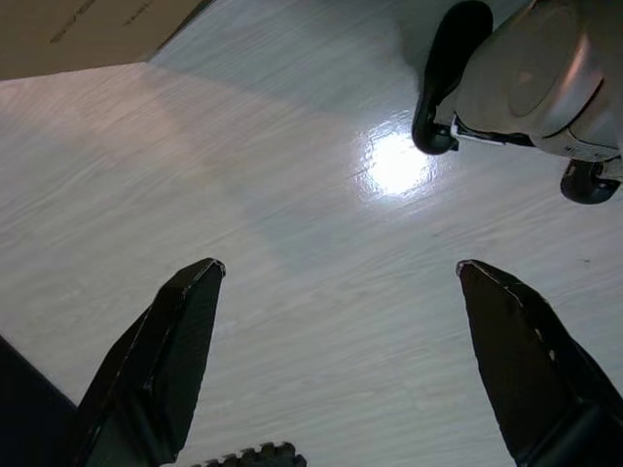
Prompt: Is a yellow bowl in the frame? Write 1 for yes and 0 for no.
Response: 0

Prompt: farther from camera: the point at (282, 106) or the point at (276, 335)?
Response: the point at (276, 335)

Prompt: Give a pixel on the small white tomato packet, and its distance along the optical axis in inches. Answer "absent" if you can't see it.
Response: absent

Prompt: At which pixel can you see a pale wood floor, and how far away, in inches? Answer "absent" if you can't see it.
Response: (291, 175), 23.9 inches

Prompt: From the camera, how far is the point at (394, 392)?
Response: 30.3 inches

